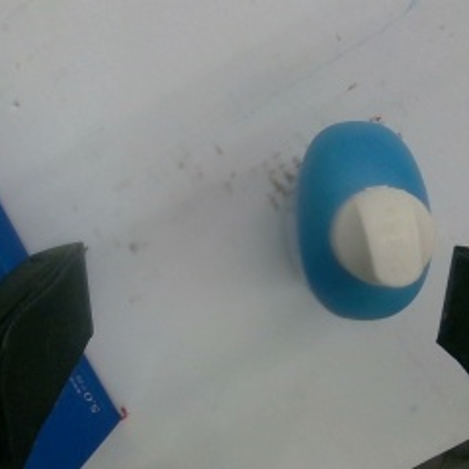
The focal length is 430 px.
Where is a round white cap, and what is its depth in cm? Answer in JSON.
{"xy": [383, 237], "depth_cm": 13.2}
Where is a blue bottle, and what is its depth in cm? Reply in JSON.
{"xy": [362, 215], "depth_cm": 13.6}
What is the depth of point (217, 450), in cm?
33.7
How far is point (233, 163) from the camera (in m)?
0.333
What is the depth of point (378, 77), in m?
0.322
